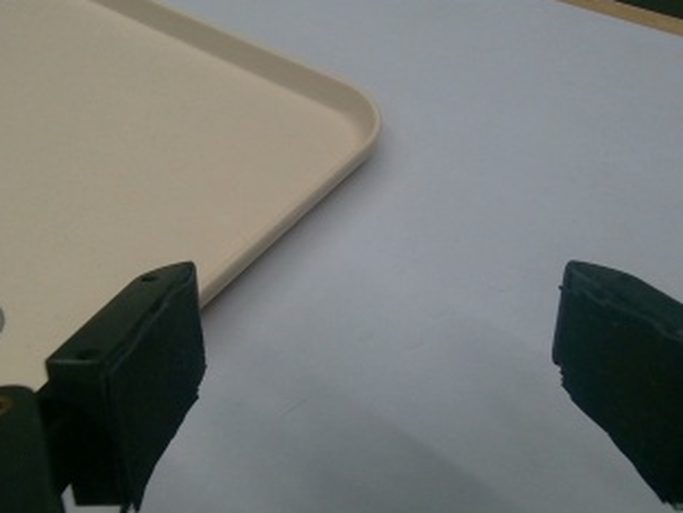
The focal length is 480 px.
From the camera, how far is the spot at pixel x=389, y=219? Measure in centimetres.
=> Approx. 19.1 cm.
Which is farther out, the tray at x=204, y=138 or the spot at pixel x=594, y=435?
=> The tray at x=204, y=138.
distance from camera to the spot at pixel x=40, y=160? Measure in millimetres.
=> Approx. 189 mm.
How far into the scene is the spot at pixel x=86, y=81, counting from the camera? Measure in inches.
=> Approx. 8.9 in.
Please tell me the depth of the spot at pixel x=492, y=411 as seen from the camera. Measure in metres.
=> Approx. 0.144 m.
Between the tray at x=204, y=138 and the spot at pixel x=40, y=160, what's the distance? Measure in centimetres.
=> Approx. 6.5 cm.
